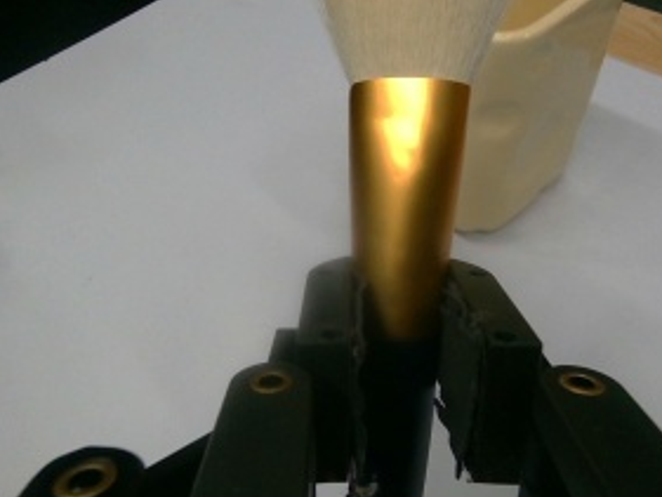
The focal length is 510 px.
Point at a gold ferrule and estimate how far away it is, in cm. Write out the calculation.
Position in the image: (406, 109)
Endpoints: (390, 338), (411, 80)
Size in pixels = √((411 − 390)² + (338 − 80)²) = 259 px
True size ≈ 4.4 cm
Depth = focal length × true size / size in pixels = 510 × 4.4 / 259 = 8.7 cm
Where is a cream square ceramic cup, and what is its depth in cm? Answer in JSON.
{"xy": [531, 88], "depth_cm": 18.6}
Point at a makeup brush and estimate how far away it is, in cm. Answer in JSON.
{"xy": [411, 41], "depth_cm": 7.8}
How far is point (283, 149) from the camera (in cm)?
31.2
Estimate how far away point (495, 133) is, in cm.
19.8
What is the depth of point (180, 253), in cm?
27.6
